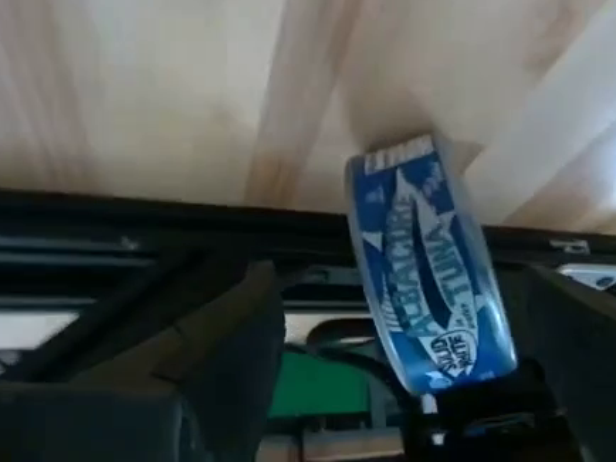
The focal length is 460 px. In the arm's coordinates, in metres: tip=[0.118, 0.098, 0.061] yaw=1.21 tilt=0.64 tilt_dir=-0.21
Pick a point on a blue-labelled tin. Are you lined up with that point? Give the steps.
Blue-labelled tin: pixel (427, 270)
Where the gripper would land if lowered vertically: (377, 85)
Gap right in the image ≈ 0.009 m
Gap up in the image ≈ -0.023 m
Image right, in the arm's axes = (cos(yaw), sin(yaw)) = (cos(1.21), sin(1.21)) = (0.353, 0.936)
Image up, in the arm's axes = (-sin(yaw), cos(yaw)) = (-0.936, 0.353)
Move = gap right * image right + gap up * image up = 0.009 * (0.353, 0.936) + (-0.023) * (-0.936, 0.353) = (0.025, 0.000) m
Goal = tip + move = (0.118, 0.098) + (0.025, 0.000) = (0.143, 0.098) m
Distance to move = sqrt(0.025^2 + 0.000^2) = 0.025 m
Lined up (within 0.02 m)? 0.025 >= 0.02, so no
